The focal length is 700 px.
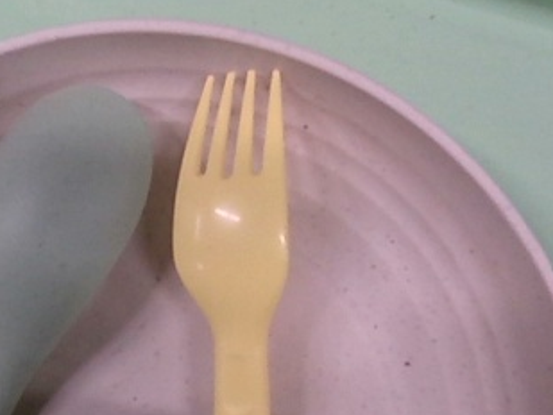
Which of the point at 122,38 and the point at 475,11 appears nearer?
the point at 122,38

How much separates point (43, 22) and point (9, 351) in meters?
0.08

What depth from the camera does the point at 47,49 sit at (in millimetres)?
150

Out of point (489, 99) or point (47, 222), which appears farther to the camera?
point (489, 99)

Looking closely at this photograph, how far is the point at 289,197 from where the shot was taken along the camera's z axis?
170mm

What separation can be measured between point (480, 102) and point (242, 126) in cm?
6.1

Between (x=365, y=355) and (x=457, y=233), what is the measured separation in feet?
0.12

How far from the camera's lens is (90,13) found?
0.18 meters

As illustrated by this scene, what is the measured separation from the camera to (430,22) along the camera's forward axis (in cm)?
17.3

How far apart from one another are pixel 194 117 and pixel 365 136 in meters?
0.04

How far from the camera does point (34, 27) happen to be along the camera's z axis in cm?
17.7

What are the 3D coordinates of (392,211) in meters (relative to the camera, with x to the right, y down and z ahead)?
(0.028, 0.001, 0.168)

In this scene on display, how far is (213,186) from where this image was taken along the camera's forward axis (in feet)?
0.51

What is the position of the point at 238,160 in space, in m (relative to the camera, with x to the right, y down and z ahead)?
(-0.008, -0.011, 0.156)

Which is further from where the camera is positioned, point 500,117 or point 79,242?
point 500,117

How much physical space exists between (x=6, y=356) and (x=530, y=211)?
5.03 inches

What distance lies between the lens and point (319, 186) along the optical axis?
170mm

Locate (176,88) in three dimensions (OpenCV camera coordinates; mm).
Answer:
(-23, -28, 162)

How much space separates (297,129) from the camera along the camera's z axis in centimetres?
16.4

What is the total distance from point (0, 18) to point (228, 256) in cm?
8.7

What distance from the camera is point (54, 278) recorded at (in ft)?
0.49
